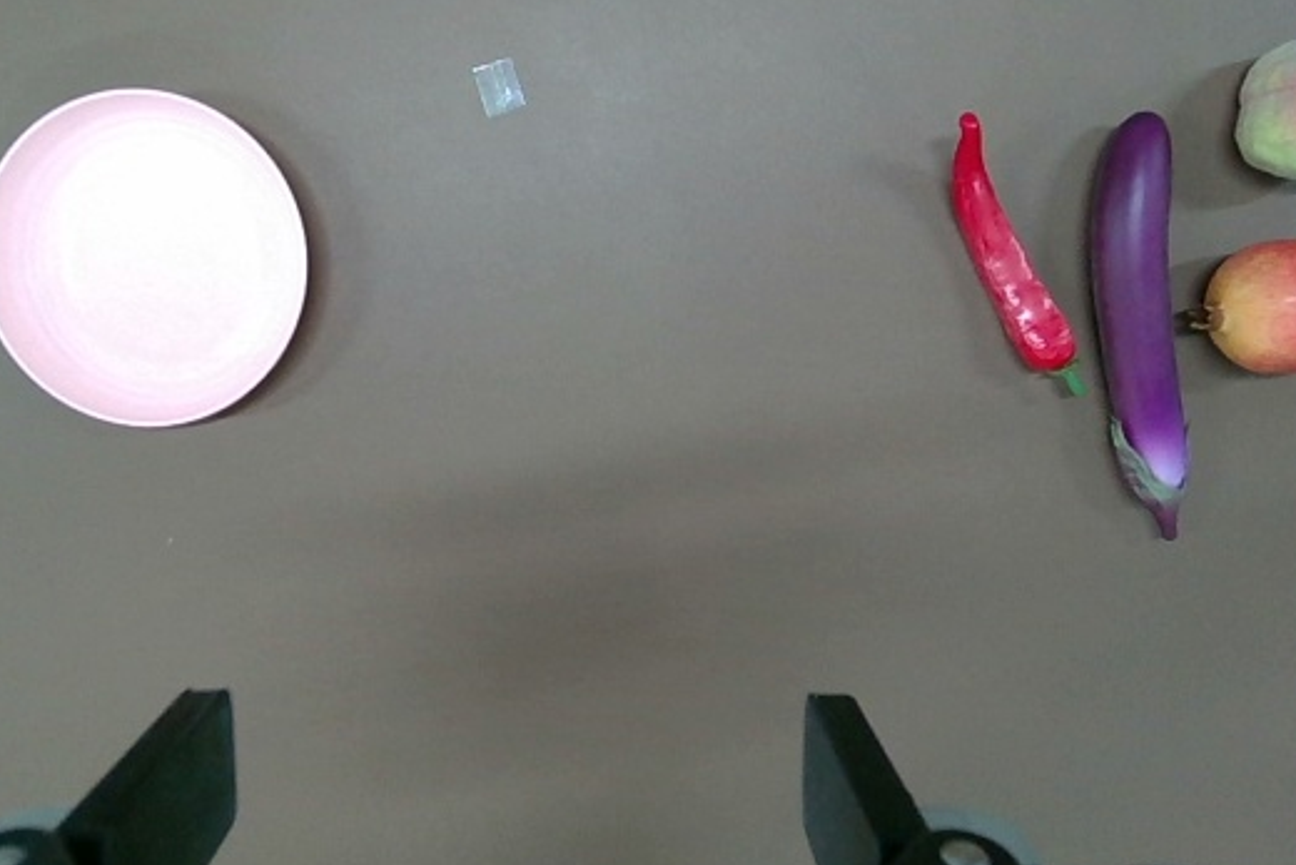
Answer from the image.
With pixel x increasing to the right, is the pink plate @ (x=140, y=228)'s x-coordinate minus the image centre's x negative or positive?
=> negative
Which way should the slim purple eggplant slide to reach the nearer side edge of the photo, right or left?
=> right
